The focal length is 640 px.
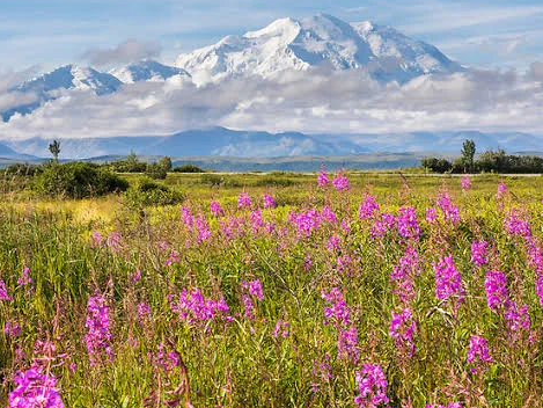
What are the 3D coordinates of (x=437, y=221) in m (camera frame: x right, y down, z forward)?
(2.16, 0.23, 8.39)

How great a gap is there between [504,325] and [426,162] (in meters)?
78.1

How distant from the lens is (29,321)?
21.3 ft

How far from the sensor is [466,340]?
499 cm

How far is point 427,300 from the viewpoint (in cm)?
617

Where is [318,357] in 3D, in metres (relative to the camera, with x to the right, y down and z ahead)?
(0.33, 1.08, 4.55)

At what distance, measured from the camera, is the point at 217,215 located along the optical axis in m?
11.6

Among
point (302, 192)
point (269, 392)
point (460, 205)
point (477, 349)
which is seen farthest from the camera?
point (302, 192)

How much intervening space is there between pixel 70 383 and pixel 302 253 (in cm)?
468

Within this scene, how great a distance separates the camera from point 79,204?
2062 centimetres

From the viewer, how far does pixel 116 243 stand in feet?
30.1

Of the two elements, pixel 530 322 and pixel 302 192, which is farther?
pixel 302 192

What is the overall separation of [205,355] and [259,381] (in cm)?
47

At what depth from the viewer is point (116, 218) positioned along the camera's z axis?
12.7 metres

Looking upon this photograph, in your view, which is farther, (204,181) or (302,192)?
(204,181)

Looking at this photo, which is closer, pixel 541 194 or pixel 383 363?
pixel 383 363

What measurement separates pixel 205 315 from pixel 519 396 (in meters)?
2.38

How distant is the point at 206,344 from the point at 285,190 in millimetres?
21173

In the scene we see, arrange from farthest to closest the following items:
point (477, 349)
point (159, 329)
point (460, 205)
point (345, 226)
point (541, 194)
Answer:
point (541, 194), point (460, 205), point (345, 226), point (159, 329), point (477, 349)

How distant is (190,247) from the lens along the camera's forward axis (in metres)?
9.33

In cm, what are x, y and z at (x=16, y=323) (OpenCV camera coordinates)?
(-238, 112, 597)

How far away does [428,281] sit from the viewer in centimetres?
689

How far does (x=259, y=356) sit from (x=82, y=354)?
171 centimetres
